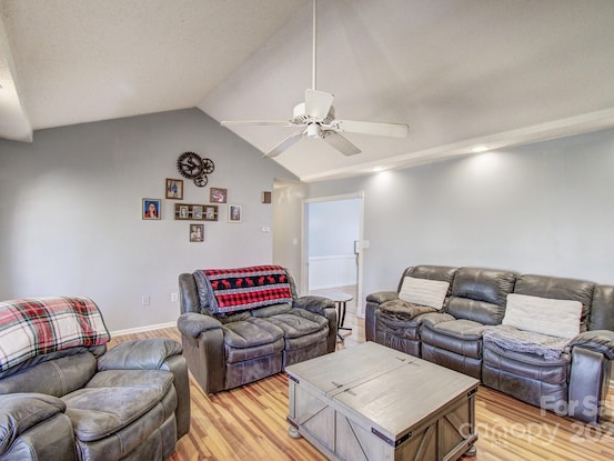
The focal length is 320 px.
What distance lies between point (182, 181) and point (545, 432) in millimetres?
4751

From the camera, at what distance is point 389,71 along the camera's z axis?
303 centimetres

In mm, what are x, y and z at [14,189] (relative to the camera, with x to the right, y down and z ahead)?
(-3306, -465, 3540)

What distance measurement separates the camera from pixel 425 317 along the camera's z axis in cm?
341

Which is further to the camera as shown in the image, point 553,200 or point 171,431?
point 553,200

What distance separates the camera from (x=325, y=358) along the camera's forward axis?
2477 millimetres

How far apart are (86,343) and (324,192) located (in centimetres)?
451

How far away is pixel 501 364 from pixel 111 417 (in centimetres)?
291

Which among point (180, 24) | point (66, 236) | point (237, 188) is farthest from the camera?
point (237, 188)

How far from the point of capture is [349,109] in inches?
144

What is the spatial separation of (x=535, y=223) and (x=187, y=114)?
4.68 meters

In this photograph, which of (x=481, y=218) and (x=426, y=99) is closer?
(x=426, y=99)

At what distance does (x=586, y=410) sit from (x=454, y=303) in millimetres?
1382

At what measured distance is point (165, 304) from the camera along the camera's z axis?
4.58m

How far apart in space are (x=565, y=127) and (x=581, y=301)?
1589 mm

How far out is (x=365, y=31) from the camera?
106 inches

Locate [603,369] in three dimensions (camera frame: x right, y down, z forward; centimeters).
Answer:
(212, 99, 234)

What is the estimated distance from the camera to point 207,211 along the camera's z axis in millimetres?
4898

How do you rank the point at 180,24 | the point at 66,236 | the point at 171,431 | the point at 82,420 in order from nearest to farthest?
the point at 82,420 → the point at 171,431 → the point at 180,24 → the point at 66,236

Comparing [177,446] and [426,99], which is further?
[426,99]

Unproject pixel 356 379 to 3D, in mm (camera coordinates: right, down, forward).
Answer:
(330, 990, 2137)

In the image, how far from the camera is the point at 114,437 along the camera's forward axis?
1.51 m

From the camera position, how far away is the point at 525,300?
3144 mm
